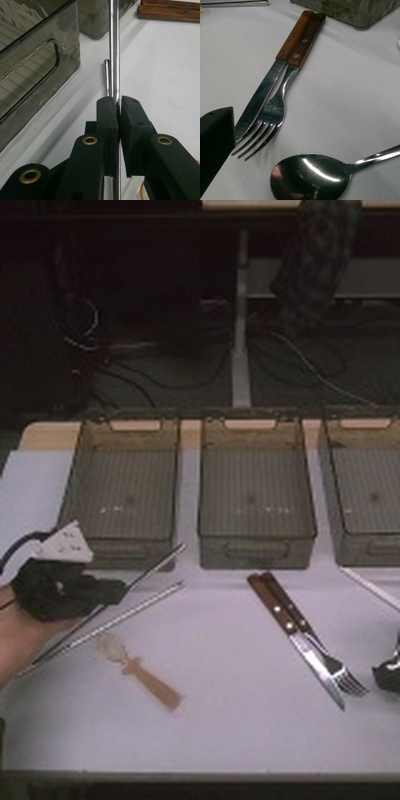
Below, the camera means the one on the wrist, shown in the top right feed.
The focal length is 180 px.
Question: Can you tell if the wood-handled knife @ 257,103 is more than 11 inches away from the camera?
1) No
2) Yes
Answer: 1) No

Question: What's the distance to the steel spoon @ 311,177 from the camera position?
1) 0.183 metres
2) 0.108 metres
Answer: 2) 0.108 metres

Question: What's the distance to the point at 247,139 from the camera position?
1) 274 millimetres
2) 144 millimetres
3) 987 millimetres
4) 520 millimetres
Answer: 2) 144 millimetres

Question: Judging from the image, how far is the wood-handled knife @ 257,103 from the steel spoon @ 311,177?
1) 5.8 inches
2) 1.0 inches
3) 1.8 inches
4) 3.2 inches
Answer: 4) 3.2 inches

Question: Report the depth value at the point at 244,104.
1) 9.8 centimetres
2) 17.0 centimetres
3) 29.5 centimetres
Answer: 2) 17.0 centimetres

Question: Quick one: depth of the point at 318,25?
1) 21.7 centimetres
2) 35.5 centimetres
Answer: 1) 21.7 centimetres

